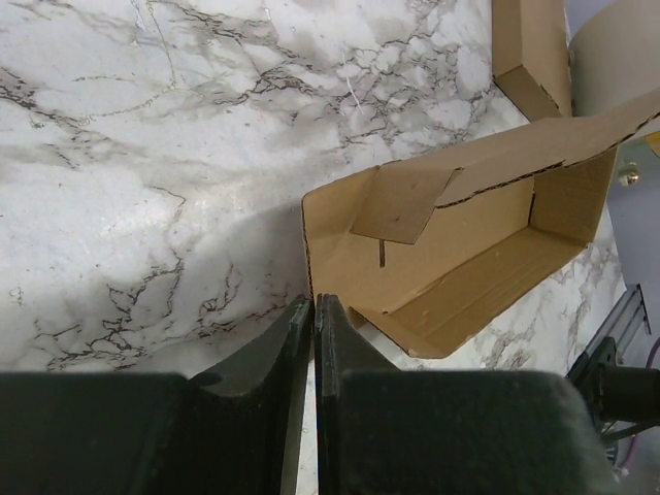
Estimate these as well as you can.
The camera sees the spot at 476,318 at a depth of 23.9 cm.
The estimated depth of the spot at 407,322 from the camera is 24.1 cm.
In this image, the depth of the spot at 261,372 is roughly 7.7 cm.
